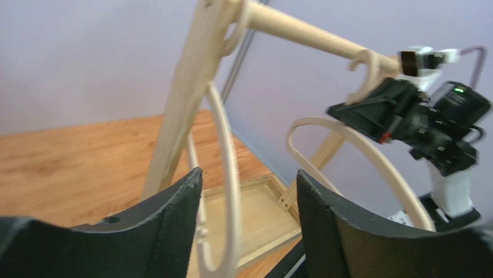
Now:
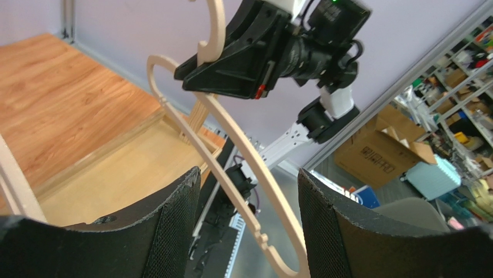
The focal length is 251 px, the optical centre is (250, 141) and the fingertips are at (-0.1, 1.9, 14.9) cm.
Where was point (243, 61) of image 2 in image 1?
[376, 112]
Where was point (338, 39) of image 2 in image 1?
[460, 120]
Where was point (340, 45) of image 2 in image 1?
[461, 127]
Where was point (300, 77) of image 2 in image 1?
[416, 146]
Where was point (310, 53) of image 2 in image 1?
[430, 126]
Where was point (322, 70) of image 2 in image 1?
[440, 145]
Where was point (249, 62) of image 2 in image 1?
[380, 114]
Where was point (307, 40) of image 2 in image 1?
[430, 115]
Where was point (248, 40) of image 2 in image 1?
[383, 97]
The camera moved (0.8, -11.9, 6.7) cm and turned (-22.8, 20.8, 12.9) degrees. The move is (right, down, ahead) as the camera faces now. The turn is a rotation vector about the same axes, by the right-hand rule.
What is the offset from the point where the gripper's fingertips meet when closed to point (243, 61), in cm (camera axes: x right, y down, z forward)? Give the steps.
Match in image 1: (376, 112)
Lens distortion: small
Corrected for the turn = (376, 112) rotated by (22.8, -20.8, -12.9) degrees = (264, -11)
Parallax in y = -11 - 61 = -72 px
Pixels from centre = -11 - 141 = -152 px
Depth = (focal length · move down - pixels from centre · move ahead) / parallax = (251 · (-11.9) - (-152) · 6.7) / (-72) = (-2986.9 - (-1018.4)) / (-72) = -1968.5 / (-72) = 27.3 cm
Right of the camera = (x - centre x) · depth / focal length = (243 - 250) · 27.3 / 251 = -0.8 cm
Down from the camera = (y - centre y) · depth / focal length = (61 - 141) · 27.3 / 251 = -8.7 cm
From the fingertips = (right, down, depth) - fingertips = (-0.8, -8.7, 27.3) - (-0.1, 1.9, 14.9) = (-0.7, -10.6, 12.4) cm
Would closing now pinch that exact spot? no
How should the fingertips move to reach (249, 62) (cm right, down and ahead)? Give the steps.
Match in image 1: (380, 114)
Lens distortion: small
Corrected for the turn = (380, 114) rotated by (22.8, -20.8, -12.9) degrees = (268, -9)
Parallax in y = -9 - 62 = -71 px
Pixels from centre = -9 - 141 = -150 px
Depth = (focal length · move down - pixels from centre · move ahead) / parallax = (251 · (-11.9) - (-150) · 6.7) / (-71) = (-2986.9 - (-1005)) / (-71) = -1981.9 / (-71) = 27.9 cm
Right of the camera = (x - centre x) · depth / focal length = (249 - 250) · 27.9 / 251 = -0.1 cm
Down from the camera = (y - centre y) · depth / focal length = (62 - 141) · 27.9 / 251 = -8.8 cm
From the fingertips = (right, down, depth) - fingertips = (-0.1, -8.8, 27.9) - (-0.1, 1.9, 14.9) = (0.0, -10.7, 13.0) cm
Would closing now pinch that exact spot? no
